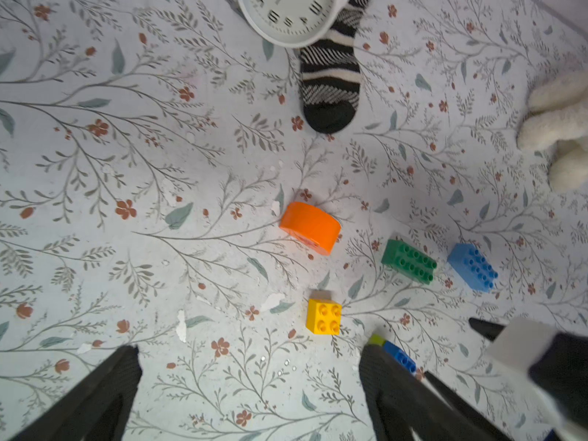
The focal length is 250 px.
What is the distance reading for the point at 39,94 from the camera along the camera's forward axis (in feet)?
0.616

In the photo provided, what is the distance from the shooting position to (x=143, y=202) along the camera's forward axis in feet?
0.731

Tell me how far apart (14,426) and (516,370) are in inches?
14.48

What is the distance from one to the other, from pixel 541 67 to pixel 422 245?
1.204ft

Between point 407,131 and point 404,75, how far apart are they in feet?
0.232

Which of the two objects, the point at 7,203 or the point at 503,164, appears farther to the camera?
the point at 503,164

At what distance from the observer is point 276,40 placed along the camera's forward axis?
0.266 metres

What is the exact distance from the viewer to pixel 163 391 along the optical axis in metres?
0.227

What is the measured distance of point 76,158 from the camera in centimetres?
19.9

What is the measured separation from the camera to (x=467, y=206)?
0.405 meters

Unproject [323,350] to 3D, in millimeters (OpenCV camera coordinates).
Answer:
(32, 144, 302)

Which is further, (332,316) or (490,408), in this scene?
(490,408)

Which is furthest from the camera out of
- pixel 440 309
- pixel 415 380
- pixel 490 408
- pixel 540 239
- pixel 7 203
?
pixel 540 239

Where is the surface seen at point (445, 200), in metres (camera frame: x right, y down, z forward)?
(0.210, -0.027, 0.387)

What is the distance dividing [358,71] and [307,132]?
97 millimetres

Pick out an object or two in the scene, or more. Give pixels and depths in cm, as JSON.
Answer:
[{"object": "glossy orange half-round brick", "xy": [310, 226], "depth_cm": 26.1}, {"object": "alarm clock", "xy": [286, 19], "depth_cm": 25.3}, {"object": "striped knit sock", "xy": [330, 76], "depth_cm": 29.8}]

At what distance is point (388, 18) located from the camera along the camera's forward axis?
13.81 inches

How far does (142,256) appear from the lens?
22.2 centimetres
